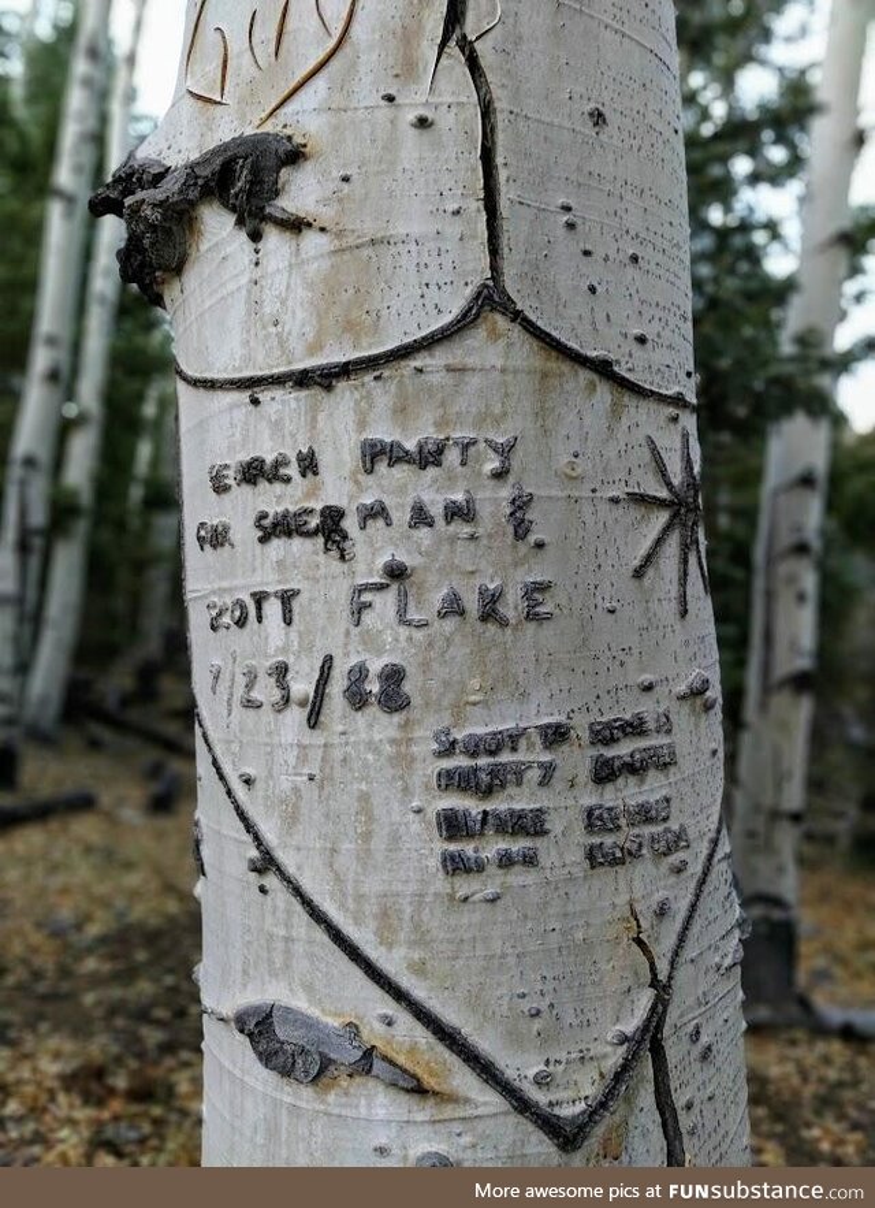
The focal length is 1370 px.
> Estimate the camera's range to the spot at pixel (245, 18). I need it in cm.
roughly 80.0 centimeters
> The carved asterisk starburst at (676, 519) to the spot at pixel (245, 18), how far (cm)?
roughly 38.5 centimeters
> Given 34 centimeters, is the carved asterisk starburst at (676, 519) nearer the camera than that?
no
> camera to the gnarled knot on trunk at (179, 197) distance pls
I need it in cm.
roughly 79.1 centimeters
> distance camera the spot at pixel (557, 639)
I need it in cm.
roughly 74.5 centimeters
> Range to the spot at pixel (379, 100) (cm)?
roughly 76.1 centimeters
